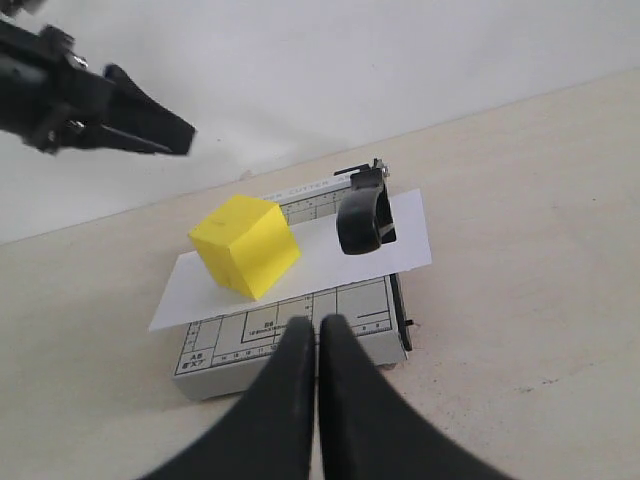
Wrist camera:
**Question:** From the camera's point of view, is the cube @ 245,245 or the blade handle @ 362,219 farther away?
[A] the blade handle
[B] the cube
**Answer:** B

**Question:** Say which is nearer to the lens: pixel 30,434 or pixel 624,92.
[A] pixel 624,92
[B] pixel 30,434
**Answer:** B

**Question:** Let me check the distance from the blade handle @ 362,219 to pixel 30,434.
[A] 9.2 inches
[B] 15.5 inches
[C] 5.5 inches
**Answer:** B

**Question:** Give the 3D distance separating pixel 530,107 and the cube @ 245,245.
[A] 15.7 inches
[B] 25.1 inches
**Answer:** A

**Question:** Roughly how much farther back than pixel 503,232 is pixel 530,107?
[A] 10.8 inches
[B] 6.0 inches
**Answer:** B

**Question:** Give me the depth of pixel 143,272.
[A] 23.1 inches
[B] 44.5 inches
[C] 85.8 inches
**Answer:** A

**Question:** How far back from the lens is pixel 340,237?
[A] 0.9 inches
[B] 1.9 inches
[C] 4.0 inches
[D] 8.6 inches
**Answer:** D

